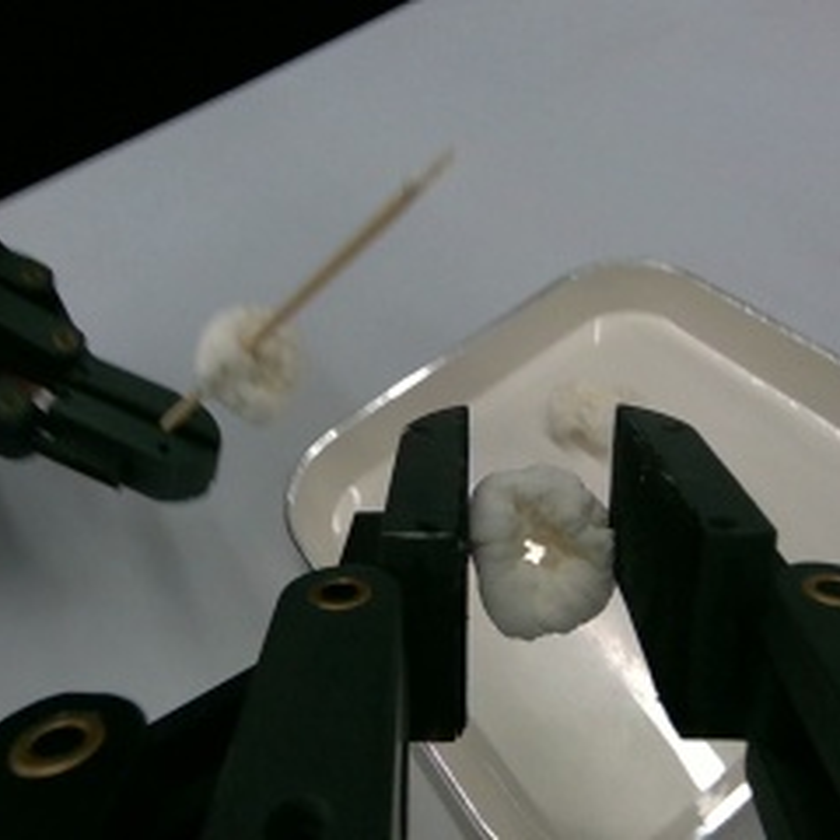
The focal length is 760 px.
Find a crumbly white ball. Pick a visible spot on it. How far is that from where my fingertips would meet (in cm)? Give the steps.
Where the fingertips would meet: pixel (538, 463), depth: about 11.2 cm
Crumbly white ball: pixel (537, 516), depth: about 9.4 cm
Ahead = object depth - fingertip depth = 9.4 - 11.2 = -1.8 cm
Right of the fingertips: about -0.2 cm
Down from the fingertips: about 0.5 cm
Total distance = sqrt(ahead^2 + right^2 + down^2) = sqrt((-1.8)^2 + (-0.2)^2 + 0.5^2) = 1.9 cm
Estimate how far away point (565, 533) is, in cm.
9.3
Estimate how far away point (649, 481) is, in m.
0.087
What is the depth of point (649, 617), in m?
0.085
